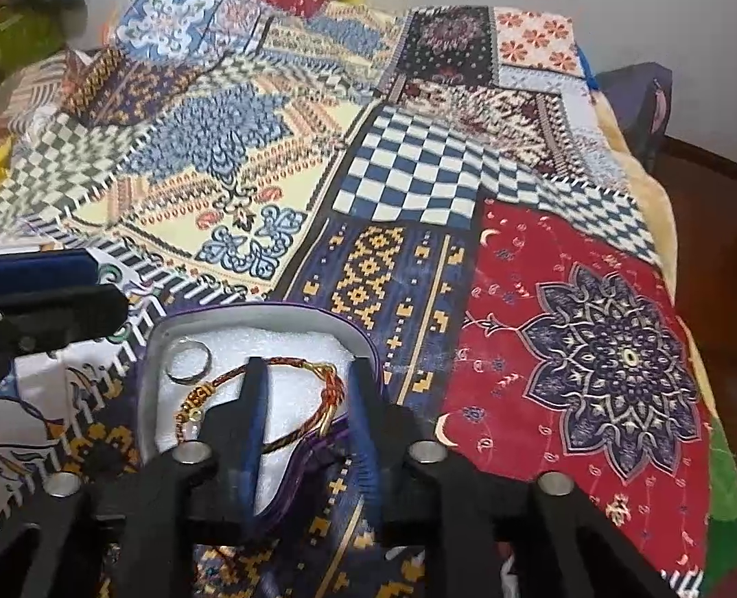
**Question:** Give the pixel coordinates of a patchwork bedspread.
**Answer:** (589, 363)

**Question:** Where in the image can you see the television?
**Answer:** Not in frame.

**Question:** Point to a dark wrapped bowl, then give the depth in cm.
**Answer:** No dark wrapped bowl visible.

